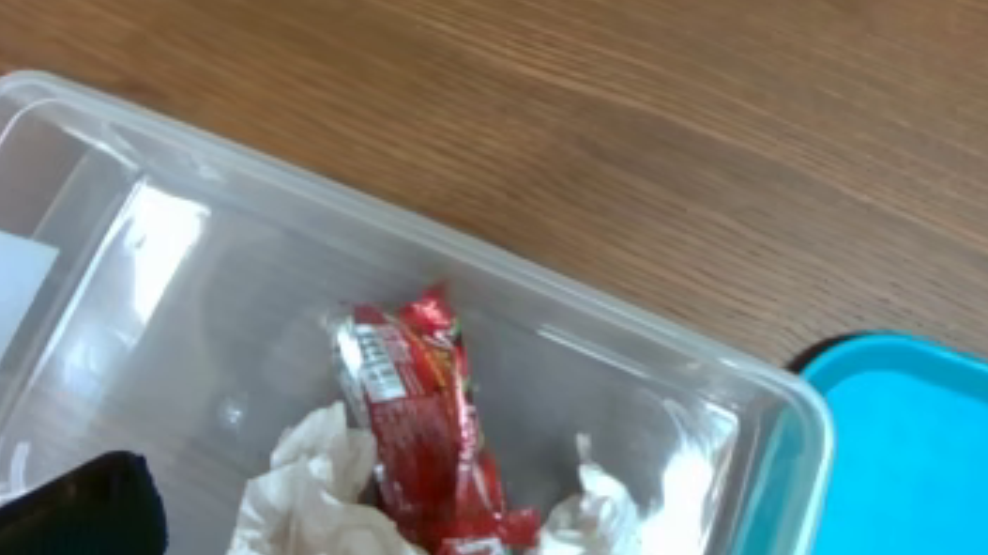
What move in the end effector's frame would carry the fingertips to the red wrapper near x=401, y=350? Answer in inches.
left 3.1 in, down 5.7 in, forward 8.7 in
